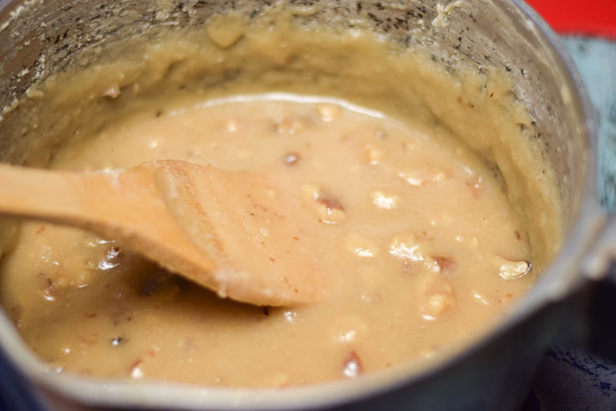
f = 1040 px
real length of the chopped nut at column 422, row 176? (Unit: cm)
1.5 cm or so.

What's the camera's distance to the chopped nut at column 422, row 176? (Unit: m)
The chopped nut at column 422, row 176 sits about 0.324 m away.

